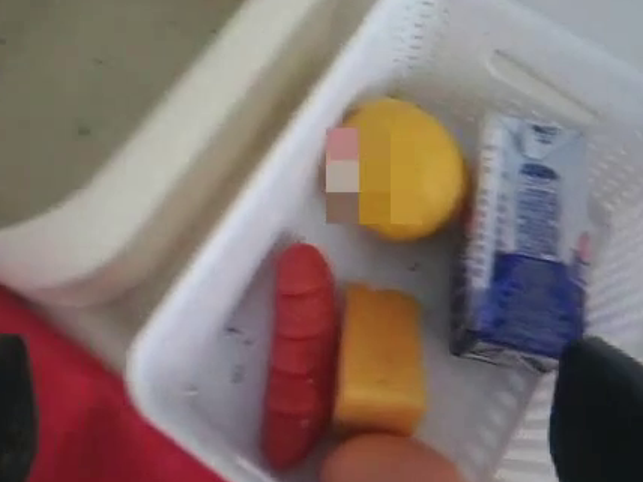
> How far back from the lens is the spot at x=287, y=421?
30.7 cm
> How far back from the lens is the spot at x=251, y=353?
33.4 cm
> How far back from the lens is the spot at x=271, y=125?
36.3 cm
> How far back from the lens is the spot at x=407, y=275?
34.9 cm
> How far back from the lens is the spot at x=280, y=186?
29.0 cm
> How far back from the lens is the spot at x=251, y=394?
32.9 cm
